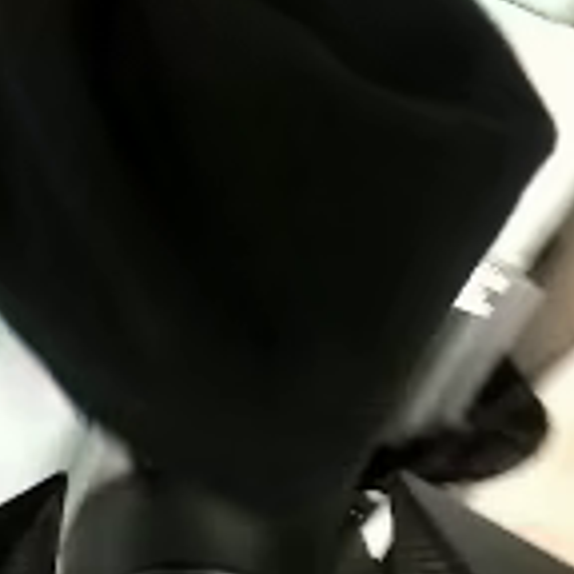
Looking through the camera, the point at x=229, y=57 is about 11.8 inches away.
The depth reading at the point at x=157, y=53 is 11.8 inches.
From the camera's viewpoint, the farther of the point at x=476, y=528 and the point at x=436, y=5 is the point at x=436, y=5.
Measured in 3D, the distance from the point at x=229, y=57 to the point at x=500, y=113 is 3.8 inches.
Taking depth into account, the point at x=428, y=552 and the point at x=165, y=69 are 7.4 inches apart.
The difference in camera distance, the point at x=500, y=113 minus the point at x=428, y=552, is 6.0 inches.
